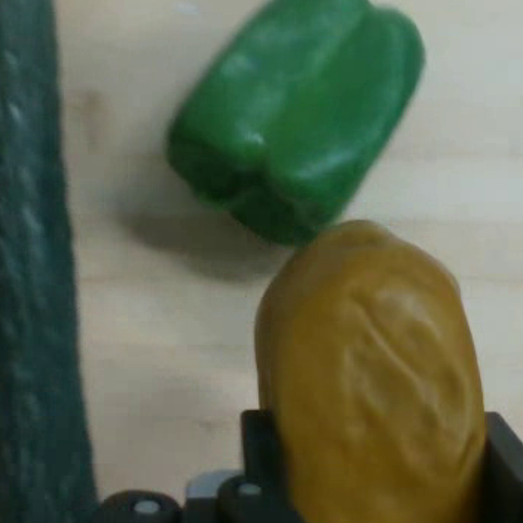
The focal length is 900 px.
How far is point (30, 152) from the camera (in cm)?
29.5
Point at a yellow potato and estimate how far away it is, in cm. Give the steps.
Position in the image: (372, 388)
Endpoints: (280, 433), (482, 388)
Size in pixels = sqrt((482 - 280)^2 + (433 - 388)^2) = 207 px
Actual size ≈ 3.9 cm
Depth = focal length * actual size / size in pixels = 900 * 3.9 / 207 = 17.0 cm
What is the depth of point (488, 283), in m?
0.33
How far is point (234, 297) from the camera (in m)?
0.33
